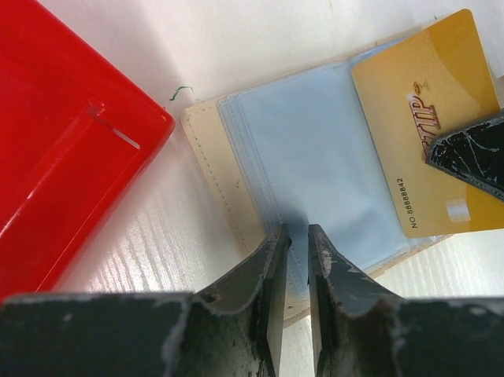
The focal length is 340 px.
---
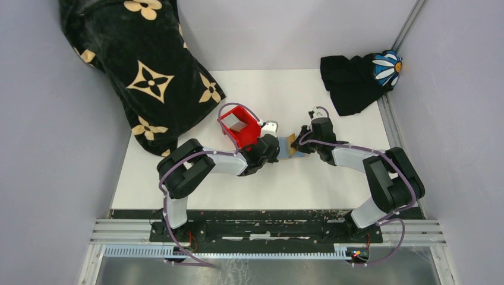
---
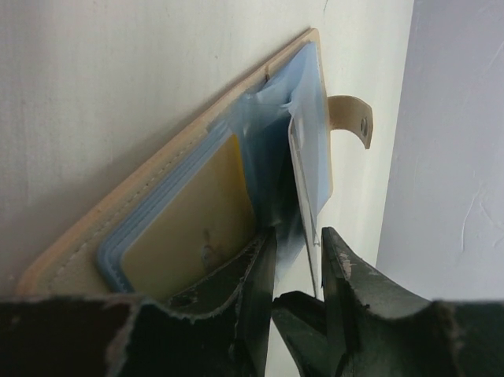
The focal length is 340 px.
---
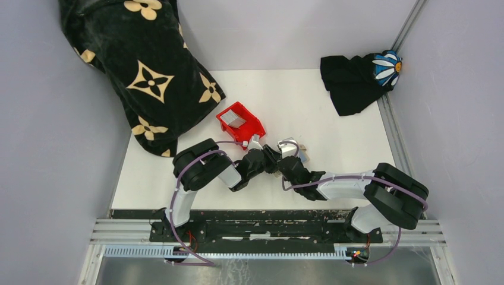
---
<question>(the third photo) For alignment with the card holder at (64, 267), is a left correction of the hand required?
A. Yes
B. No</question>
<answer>A. Yes</answer>
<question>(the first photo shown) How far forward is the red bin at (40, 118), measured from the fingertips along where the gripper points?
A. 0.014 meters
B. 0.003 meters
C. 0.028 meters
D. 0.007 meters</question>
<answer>C. 0.028 meters</answer>
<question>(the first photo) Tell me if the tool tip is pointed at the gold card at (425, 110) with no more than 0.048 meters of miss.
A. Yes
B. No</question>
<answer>B. No</answer>
